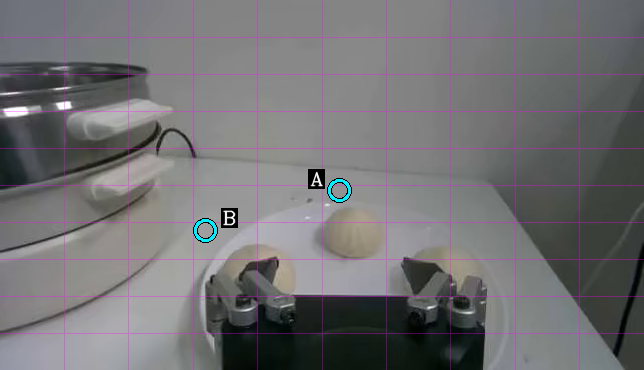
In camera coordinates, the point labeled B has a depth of 48cm.
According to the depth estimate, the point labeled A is 60cm from the camera.
